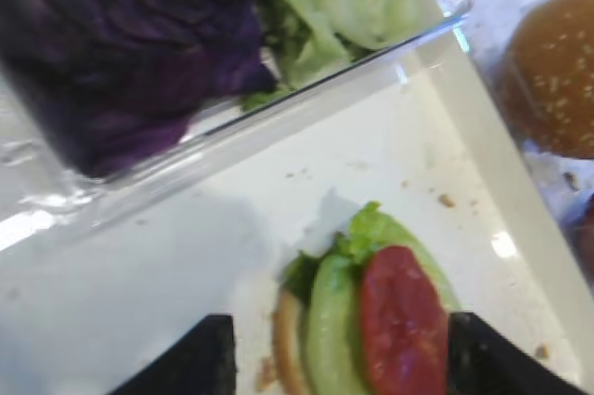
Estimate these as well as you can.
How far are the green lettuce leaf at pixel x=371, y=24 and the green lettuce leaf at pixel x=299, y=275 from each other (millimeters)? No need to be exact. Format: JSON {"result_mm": 125}
